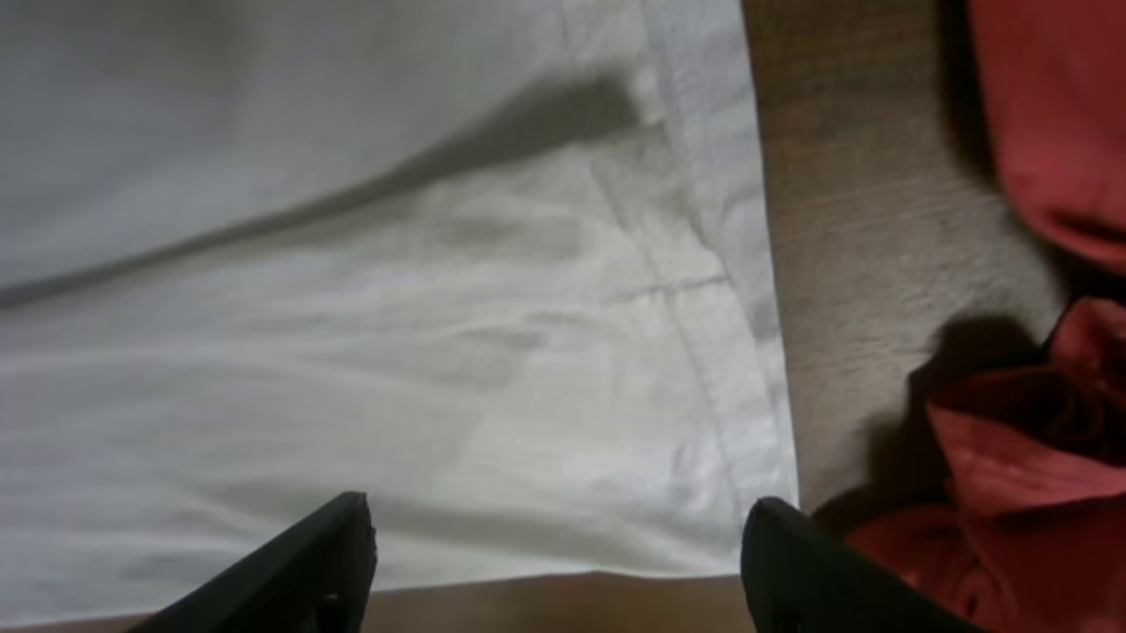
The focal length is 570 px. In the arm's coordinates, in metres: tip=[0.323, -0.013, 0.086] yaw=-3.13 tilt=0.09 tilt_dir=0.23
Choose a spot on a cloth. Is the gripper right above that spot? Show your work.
Cloth: pixel (1014, 554)
Spot straight below the gripper: (585, 294)
Gap right in the picture ≈ 0.133 m
Gap up in the picture ≈ -0.067 m
Picture right, in the arm's axes = (cos(yaw), sin(yaw)) = (cos(-3.13), sin(-3.13)) = (-1.000, -0.012)
Picture up, in the arm's axes = (-sin(yaw), cos(yaw)) = (0.012, -1.000)
Move = gap right * picture right + gap up * picture up = 0.133 * (-1.000, -0.012) + (-0.067) * (0.012, -1.000) = (-0.134, 0.065) m
New position = tip + move = (0.323, -0.013) + (-0.134, 0.065) = (0.189, 0.052) m
Distance to move = sqrt((-0.134)^2 + 0.065^2) = 0.149 m
Lined up (within 0.02 m)? 0.149 >= 0.02, so no
